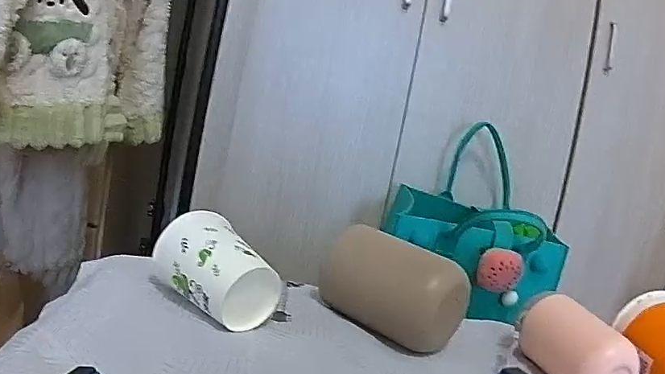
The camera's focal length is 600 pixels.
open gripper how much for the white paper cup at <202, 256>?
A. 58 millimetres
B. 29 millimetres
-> A.
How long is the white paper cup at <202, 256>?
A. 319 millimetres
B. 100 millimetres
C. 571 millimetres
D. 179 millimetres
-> B.
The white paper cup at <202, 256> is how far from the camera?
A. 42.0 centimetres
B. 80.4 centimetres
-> A.
